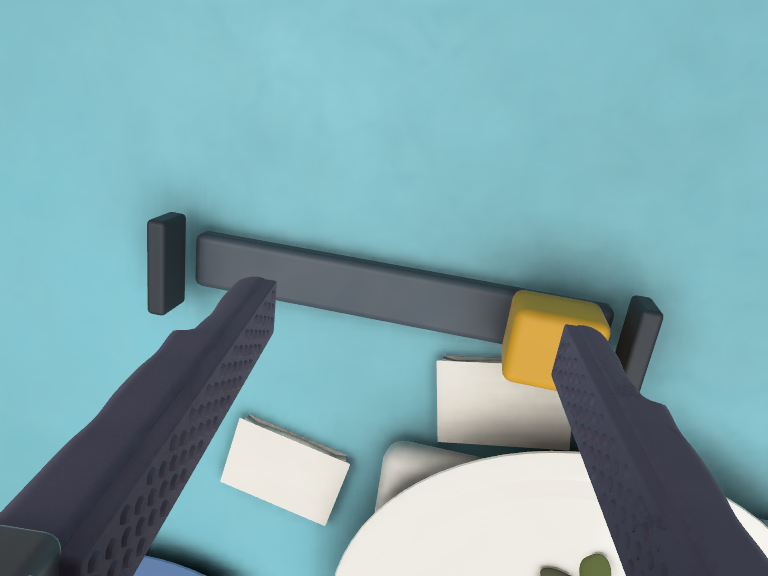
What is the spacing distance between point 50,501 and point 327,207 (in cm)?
29.1

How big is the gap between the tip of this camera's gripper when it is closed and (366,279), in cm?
19.1

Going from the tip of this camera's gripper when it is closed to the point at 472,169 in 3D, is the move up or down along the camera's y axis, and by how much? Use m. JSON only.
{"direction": "up", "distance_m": 0.080}

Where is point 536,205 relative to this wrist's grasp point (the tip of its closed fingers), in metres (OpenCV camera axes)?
(0.079, -0.059, 0.170)

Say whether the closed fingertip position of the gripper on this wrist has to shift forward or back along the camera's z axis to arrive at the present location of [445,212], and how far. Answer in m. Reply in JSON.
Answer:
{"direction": "forward", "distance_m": 0.180}

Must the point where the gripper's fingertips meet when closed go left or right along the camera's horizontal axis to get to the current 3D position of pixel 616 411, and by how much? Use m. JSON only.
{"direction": "right", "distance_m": 0.040}

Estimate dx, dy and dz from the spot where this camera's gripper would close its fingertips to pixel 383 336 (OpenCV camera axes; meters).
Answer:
(-0.009, 0.020, 0.213)

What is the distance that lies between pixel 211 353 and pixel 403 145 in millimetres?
242

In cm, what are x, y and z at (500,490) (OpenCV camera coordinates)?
(7.1, 12.4, 35.9)

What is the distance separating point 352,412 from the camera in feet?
1.32

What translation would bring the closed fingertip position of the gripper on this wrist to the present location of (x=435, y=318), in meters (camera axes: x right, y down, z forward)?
(0.022, 0.007, 0.189)

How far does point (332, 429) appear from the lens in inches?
16.18

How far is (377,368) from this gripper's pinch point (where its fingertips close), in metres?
0.23

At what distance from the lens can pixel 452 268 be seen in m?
0.36

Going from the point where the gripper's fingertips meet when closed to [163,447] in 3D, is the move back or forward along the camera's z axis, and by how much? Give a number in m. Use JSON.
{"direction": "back", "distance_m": 0.072}

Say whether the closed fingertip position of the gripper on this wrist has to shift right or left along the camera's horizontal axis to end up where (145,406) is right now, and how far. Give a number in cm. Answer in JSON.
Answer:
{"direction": "left", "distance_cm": 5.1}

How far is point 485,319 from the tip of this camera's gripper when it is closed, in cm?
19.1

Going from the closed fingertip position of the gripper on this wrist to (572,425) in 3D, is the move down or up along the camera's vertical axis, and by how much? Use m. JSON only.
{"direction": "down", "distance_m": 0.022}

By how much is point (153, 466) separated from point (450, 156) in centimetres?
27.6

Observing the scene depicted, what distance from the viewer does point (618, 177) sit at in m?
0.33
